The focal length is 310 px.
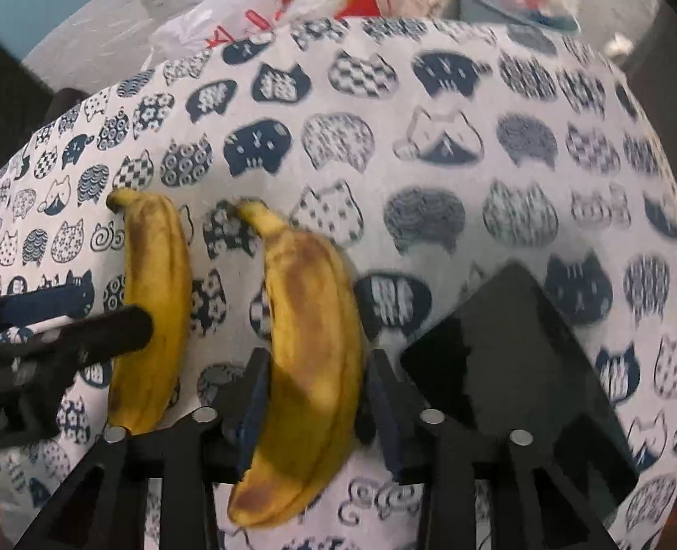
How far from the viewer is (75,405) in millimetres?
131

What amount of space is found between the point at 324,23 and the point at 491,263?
16.3 centimetres

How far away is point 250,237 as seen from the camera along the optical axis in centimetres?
13.9

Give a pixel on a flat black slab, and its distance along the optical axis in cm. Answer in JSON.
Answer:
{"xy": [520, 373], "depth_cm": 10.6}

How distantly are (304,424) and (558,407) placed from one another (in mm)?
106

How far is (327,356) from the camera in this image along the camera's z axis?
0.319 ft

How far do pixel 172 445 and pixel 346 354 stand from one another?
2.40 inches

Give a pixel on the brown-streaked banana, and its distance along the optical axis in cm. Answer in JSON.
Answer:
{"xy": [310, 358], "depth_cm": 9.8}

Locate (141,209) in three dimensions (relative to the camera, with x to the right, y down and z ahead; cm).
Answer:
(-9.8, -3.4, 12.8)

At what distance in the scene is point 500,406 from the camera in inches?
4.07

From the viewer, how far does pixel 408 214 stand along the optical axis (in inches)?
5.26

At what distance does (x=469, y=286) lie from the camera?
0.123 meters

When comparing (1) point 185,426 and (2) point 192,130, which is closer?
(1) point 185,426

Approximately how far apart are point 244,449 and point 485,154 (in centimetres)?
15.6

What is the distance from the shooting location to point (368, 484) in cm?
10.7

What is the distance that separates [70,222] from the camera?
159 mm

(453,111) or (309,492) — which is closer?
(309,492)

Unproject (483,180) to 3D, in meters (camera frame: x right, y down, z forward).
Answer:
(0.070, -0.045, 0.130)
